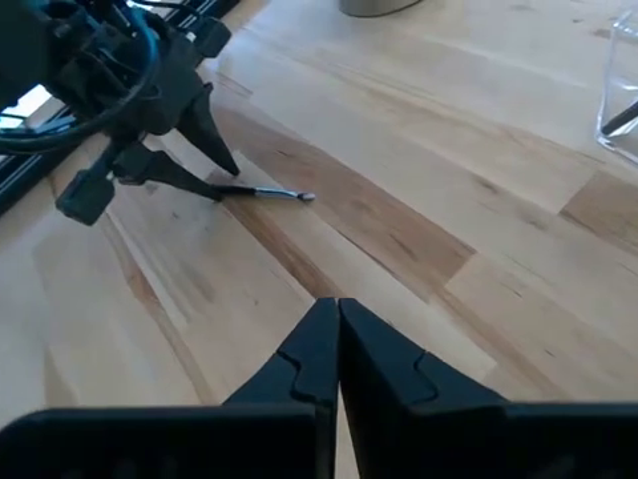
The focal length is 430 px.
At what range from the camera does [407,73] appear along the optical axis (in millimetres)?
356

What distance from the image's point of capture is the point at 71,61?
0.255 m

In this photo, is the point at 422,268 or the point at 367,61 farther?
the point at 367,61

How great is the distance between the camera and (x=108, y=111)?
0.258m

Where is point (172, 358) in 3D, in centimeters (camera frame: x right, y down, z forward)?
(-10.4, 8.4, 29.9)

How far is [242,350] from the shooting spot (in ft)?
0.924

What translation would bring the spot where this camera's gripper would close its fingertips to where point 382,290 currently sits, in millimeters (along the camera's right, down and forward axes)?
(32, 13, 157)

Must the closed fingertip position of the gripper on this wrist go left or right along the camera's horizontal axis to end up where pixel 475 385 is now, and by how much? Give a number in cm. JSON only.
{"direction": "right", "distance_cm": 1.7}

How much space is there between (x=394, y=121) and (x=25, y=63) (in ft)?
0.788

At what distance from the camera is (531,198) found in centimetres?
26.1

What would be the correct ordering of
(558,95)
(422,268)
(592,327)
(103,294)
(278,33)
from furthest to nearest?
(278,33) → (103,294) → (558,95) → (422,268) → (592,327)

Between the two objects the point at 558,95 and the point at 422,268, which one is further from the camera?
the point at 558,95

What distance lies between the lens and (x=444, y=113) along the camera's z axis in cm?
31.9

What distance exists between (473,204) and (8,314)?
1.391 feet

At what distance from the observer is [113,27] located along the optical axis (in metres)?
0.269

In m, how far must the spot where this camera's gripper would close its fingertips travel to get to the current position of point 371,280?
0.166

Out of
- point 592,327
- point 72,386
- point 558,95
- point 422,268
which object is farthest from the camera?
point 72,386

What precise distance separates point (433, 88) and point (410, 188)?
9.5 cm

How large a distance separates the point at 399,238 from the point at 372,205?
3.4 centimetres

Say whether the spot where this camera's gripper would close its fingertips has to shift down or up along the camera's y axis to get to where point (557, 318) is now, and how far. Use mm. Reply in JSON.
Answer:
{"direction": "down", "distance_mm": 22}

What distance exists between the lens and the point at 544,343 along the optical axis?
21.8cm

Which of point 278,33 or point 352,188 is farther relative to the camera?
point 278,33

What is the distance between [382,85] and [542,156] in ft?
0.475

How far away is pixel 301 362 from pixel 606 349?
0.651 ft

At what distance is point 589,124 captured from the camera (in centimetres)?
27.1

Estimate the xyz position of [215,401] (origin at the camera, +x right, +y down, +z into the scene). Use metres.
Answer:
(-0.065, 0.102, 0.269)

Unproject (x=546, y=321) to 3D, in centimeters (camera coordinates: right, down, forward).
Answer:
(11.6, 4.2, 22.3)
